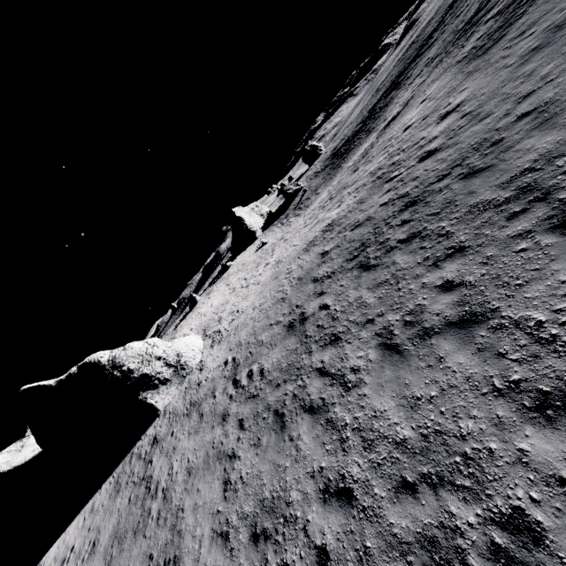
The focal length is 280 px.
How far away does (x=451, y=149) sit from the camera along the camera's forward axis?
1041 cm

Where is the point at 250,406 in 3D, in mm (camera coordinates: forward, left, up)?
(10508, 1199, -4581)

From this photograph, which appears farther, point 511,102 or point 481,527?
point 511,102

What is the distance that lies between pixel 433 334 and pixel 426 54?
130ft

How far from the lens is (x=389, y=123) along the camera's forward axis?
2811cm

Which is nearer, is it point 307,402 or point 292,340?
point 307,402

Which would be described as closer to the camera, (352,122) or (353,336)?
(353,336)

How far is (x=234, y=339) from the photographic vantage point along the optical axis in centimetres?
1772

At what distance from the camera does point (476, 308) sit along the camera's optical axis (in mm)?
5488

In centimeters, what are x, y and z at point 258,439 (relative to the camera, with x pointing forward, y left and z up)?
(880, 76, -485)

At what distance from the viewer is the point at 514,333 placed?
4.62m

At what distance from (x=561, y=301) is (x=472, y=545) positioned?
11.9 ft

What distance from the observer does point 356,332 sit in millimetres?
8141

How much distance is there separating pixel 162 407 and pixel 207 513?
37.5 feet

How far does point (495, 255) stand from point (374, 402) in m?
3.99

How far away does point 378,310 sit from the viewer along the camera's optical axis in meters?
7.99

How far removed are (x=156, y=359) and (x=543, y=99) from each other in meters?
21.7

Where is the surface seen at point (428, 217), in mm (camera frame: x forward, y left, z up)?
(8820, -4534, 2053)

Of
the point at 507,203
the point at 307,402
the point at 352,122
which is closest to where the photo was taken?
the point at 507,203

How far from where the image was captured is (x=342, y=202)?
20156 mm

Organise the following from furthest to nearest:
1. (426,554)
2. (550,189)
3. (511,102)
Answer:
(511,102), (550,189), (426,554)

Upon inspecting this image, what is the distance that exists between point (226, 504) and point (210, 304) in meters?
28.7

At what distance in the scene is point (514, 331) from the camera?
183 inches
